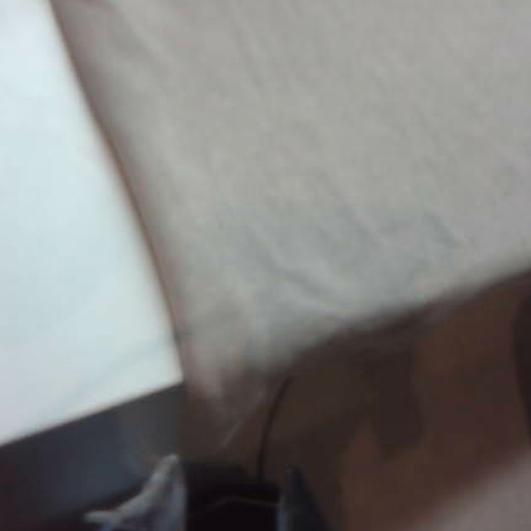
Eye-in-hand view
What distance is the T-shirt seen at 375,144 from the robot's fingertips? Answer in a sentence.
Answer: The distance separating the T-shirt seen at 375,144 from the fingertips is 158 mm.
